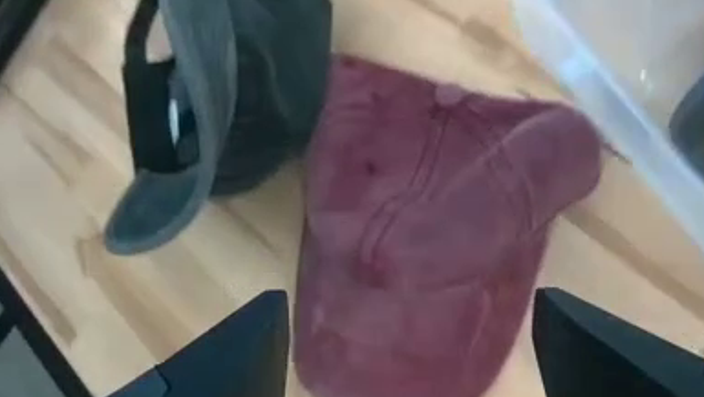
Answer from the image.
1. closer to camera: the spot at pixel (x=119, y=103) or the spot at pixel (x=320, y=145)?
The spot at pixel (x=320, y=145).
2. What's the distance to the spot at pixel (x=108, y=112) from the camera position? A rough figure will do.
50 cm.
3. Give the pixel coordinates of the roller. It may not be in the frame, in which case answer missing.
missing
4. At which pixel can you see the black cap, and how far away, in centimetres? It may not be in the frame, in which case answer missing.
(x=214, y=68), 27 cm
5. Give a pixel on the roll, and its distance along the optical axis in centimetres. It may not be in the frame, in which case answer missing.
missing
